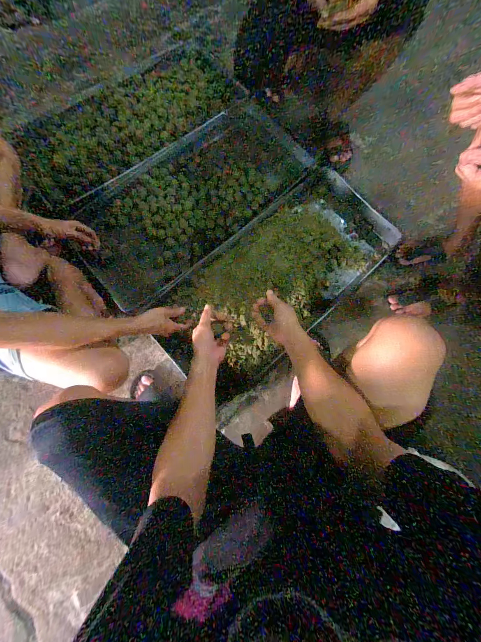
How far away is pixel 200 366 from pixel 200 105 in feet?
3.146

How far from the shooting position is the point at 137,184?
0.876m

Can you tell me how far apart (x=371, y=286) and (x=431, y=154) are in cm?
42.2

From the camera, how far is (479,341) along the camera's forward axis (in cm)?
66.4

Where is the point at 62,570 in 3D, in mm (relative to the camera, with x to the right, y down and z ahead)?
(-449, 629, 658)

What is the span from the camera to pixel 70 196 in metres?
0.803

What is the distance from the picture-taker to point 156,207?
0.869 metres

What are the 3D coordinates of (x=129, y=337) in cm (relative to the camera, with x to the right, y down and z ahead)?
(-33.6, 5.0, 78.8)

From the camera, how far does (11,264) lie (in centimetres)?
69.1

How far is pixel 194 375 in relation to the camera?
0.491m

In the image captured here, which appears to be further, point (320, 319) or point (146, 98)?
point (146, 98)

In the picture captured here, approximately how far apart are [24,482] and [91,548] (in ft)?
0.826

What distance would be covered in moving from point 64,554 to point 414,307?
1182 mm

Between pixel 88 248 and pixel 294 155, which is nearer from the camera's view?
pixel 88 248

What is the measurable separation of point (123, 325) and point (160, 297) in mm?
138

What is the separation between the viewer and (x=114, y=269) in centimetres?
79.1

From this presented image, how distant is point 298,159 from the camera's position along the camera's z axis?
0.882 metres

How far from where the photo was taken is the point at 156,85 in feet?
3.090

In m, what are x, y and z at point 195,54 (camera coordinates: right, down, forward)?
(-0.162, -0.966, 0.945)

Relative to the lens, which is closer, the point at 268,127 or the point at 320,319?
the point at 320,319

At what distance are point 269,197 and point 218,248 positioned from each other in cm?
24.6
